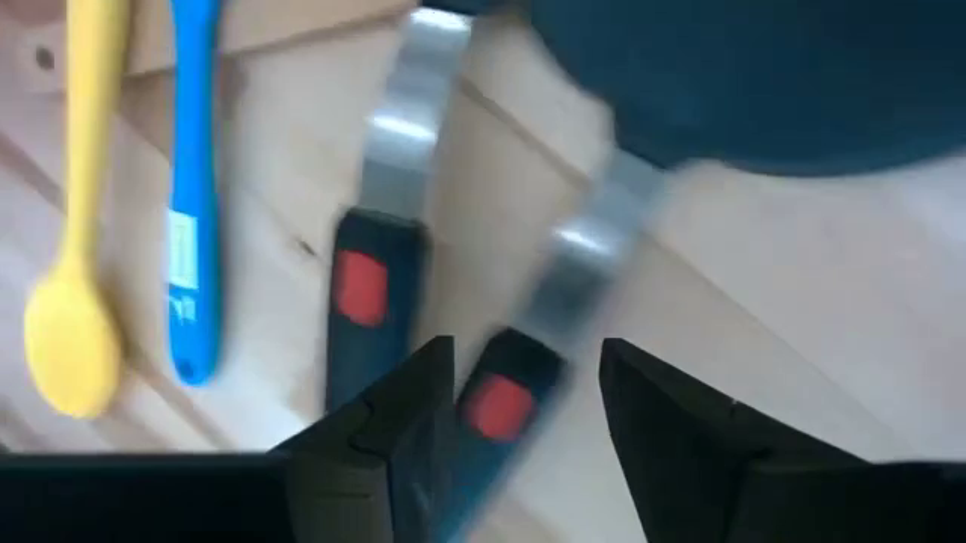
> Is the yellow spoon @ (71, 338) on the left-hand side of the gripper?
yep
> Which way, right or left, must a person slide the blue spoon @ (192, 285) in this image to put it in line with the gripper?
right
